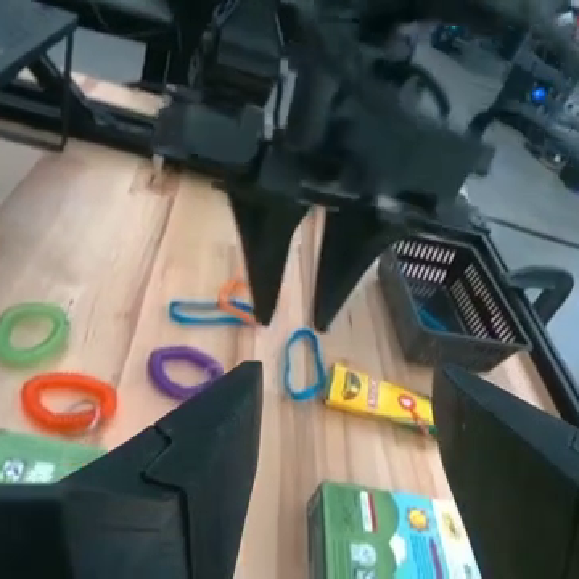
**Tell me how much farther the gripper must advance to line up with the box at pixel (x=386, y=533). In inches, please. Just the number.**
5.5

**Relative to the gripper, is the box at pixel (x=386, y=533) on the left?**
no

